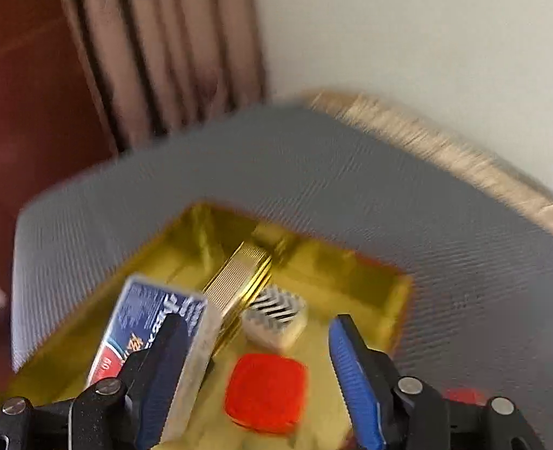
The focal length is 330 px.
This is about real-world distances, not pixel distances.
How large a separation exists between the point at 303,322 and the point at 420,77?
42.2 centimetres

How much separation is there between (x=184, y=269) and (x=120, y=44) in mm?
610

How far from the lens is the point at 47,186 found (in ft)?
2.522

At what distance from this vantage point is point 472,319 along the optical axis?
21.4 cm

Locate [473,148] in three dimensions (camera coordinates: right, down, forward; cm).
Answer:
(28.2, -11.0, 40.6)

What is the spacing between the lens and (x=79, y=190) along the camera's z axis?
397 millimetres

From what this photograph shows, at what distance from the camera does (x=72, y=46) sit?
617 millimetres

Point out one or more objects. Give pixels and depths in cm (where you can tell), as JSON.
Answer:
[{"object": "chevron-patterned block", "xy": [275, 314], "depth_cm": 20.0}, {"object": "blue-and-red labelled clear box", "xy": [151, 329]}, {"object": "ribbed gold box", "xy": [240, 272], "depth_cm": 23.9}, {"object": "red-orange case", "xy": [266, 392], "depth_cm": 17.4}]

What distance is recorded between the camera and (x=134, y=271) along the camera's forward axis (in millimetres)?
216

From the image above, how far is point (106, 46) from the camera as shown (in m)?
0.583

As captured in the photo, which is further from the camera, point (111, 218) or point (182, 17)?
point (182, 17)

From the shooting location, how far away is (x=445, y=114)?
0.433m

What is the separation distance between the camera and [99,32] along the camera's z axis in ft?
1.835

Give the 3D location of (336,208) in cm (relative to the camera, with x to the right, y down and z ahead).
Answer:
(6.0, -1.7, 32.7)

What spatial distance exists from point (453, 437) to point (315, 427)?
132mm

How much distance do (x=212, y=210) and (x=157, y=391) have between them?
18.1 centimetres

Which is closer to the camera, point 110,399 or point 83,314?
point 110,399
